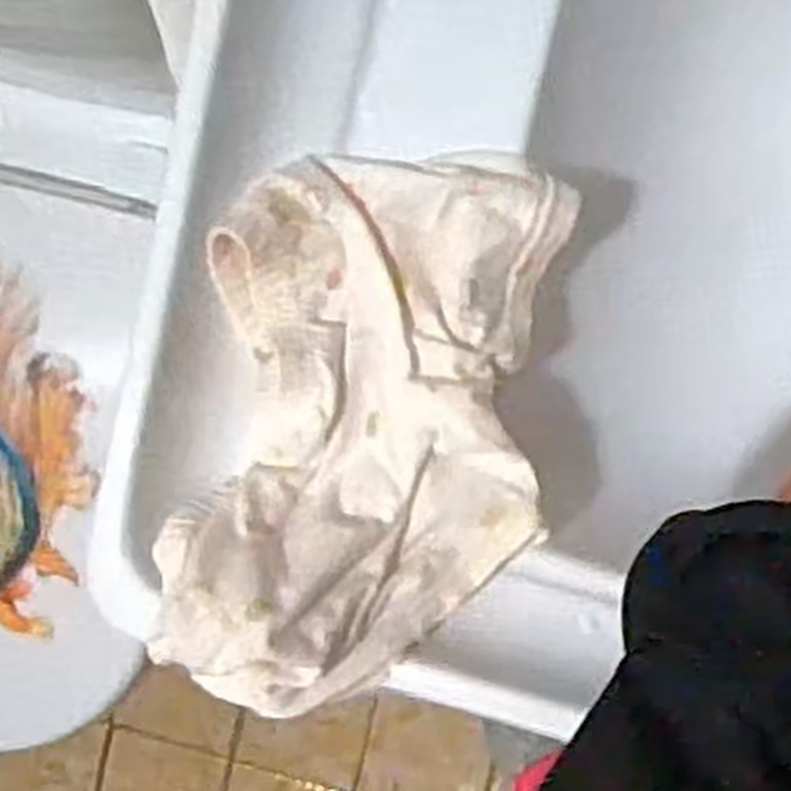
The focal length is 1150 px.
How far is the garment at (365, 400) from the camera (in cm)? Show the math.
Edges: (375, 160), (309, 713)
Physical span ≈ 21.1 cm
Apparent span = √((375 - 309)² + (713 - 160)²) = 557 px
Depth = focal length × physical span / apparent span = 1150 × 21.1 / 557 = 43.6 cm
